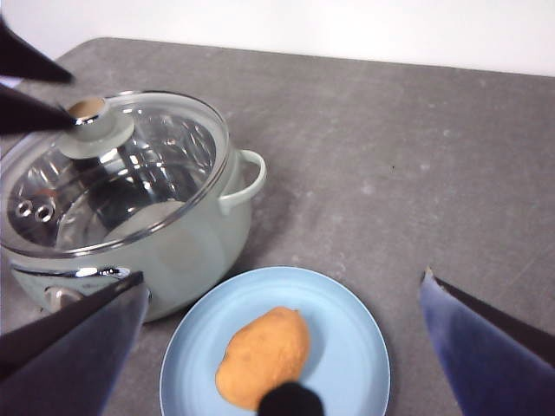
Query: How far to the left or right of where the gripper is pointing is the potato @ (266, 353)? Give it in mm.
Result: My estimate is 14 millimetres left.
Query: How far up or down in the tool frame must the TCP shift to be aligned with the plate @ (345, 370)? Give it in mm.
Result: Move 193 millimetres down.
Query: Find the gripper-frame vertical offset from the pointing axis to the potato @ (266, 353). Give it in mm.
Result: You'd move 152 millimetres down.
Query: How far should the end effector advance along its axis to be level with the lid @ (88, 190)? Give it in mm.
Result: About 319 millimetres, forward only.
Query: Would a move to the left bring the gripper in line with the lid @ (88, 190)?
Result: yes
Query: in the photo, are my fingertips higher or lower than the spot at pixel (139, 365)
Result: The fingertips are higher in the photo.
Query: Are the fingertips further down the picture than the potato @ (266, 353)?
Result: No.
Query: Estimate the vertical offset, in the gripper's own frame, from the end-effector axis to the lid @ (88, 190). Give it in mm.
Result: Shift 75 millimetres down.
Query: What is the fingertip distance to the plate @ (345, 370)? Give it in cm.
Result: approx 25.7 centimetres
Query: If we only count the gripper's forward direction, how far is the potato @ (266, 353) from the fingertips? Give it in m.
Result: About 0.137 metres, forward only.
